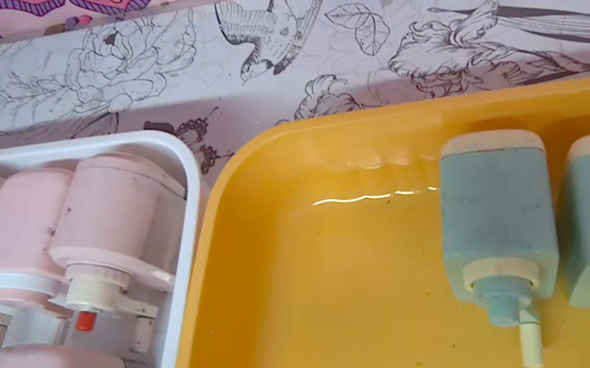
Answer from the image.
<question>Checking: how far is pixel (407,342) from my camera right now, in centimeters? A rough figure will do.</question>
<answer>29</answer>
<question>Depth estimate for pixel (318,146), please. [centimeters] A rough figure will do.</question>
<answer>30</answer>
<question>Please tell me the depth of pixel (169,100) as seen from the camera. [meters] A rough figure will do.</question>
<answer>0.45</answer>
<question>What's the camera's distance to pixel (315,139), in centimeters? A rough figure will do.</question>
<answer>30</answer>
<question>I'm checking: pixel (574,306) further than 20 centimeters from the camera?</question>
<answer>Yes.</answer>
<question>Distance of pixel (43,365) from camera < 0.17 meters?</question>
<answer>No.</answer>
